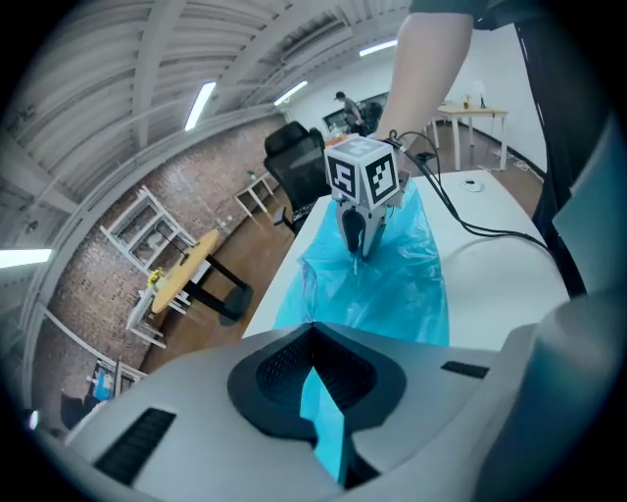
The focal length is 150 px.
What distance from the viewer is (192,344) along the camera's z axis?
1.427m

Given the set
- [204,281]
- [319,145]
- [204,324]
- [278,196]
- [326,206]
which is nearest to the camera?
[326,206]

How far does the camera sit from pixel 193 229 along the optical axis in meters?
2.772

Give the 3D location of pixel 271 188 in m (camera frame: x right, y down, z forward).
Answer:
(-1.246, -1.911, 4.583)

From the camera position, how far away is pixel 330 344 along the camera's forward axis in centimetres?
8.3

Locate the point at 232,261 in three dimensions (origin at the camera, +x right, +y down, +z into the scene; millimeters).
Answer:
(-1379, 255, 2462)

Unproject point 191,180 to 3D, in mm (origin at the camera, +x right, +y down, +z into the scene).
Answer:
(-2692, -1506, 2667)

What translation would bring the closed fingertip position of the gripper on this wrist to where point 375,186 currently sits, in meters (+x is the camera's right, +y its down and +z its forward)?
(0.073, -0.127, 0.056)

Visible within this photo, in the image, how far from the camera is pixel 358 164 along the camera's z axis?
0.475 ft

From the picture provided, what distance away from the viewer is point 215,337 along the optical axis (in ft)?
4.480

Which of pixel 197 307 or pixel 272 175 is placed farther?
pixel 197 307

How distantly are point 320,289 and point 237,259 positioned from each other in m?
2.504

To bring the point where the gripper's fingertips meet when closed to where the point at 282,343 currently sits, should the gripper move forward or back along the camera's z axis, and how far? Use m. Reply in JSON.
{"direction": "back", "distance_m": 0.034}

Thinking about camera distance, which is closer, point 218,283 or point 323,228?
point 323,228

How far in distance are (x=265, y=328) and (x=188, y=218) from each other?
3607 mm

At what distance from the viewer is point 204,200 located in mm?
2951

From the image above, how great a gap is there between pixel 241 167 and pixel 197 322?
393.0cm

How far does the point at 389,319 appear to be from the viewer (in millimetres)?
189

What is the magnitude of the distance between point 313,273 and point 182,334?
2712 millimetres

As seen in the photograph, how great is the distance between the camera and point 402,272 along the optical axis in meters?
0.227

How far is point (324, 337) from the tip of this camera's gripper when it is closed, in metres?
0.023

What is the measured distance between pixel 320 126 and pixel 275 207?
4.028m

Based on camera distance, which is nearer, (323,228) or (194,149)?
(323,228)

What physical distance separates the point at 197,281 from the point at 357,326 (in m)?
3.143

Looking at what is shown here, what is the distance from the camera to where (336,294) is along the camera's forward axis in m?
0.262

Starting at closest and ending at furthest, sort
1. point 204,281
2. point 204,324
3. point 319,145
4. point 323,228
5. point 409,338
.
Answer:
1. point 409,338
2. point 323,228
3. point 319,145
4. point 204,324
5. point 204,281

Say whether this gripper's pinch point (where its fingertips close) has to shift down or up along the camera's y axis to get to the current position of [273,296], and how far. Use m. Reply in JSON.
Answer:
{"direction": "down", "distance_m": 0.062}
